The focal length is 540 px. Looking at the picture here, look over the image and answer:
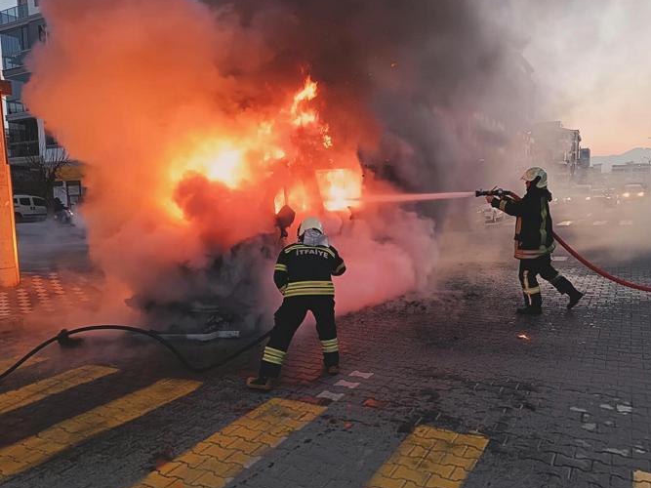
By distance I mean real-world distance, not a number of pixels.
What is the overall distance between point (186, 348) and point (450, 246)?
10.2 m

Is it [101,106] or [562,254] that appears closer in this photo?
[101,106]

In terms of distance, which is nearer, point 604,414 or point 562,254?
point 604,414

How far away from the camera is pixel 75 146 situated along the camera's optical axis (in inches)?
263

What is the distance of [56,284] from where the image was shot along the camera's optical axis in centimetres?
972

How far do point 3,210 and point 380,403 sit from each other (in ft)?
25.0

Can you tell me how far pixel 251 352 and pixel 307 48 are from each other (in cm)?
383

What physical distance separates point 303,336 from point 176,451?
2.69 meters

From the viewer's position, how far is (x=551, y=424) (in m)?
3.63

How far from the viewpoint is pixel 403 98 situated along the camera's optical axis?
9.21 meters

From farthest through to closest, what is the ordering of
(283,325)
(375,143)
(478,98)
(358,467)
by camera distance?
(478,98)
(375,143)
(283,325)
(358,467)

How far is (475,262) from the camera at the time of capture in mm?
11667

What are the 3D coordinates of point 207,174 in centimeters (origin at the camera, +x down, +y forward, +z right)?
(-84, 656, -143)

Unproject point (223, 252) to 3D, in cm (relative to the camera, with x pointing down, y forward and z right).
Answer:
(10, 622, -118)

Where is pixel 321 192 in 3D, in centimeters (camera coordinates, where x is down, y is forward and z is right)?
(-74, 783, -6)

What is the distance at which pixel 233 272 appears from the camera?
6229 millimetres

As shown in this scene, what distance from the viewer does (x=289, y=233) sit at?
7.03 metres

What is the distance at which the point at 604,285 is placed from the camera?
8542 mm

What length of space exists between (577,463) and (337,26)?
226 inches

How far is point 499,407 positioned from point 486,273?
6.38 m

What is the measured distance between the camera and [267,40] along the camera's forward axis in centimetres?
648

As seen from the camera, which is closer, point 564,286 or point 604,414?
point 604,414

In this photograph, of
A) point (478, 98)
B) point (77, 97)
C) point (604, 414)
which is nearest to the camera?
point (604, 414)
